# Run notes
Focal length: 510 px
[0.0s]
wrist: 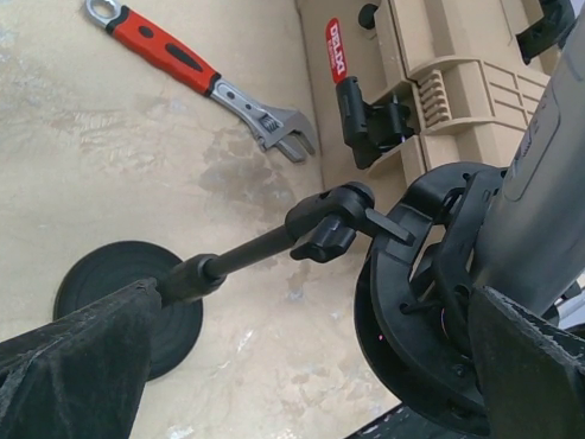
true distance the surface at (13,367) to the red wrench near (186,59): 45.0 cm
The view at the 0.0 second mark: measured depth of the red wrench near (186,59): 49.7 cm
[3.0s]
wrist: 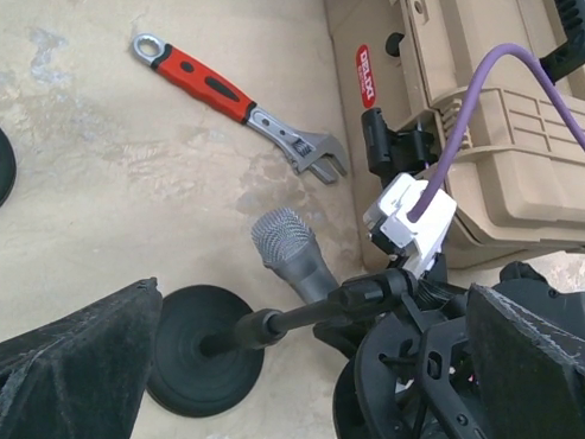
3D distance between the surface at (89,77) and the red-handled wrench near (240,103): 14.3 cm
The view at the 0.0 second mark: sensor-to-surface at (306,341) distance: 48.9 cm
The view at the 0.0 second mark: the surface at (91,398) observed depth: 11.0 cm
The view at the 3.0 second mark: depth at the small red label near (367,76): 55.3 cm
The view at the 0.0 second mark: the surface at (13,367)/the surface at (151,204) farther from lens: The surface at (151,204)
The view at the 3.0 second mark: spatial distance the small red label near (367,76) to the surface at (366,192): 12.8 cm
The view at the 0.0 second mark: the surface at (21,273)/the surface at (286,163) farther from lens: The surface at (286,163)
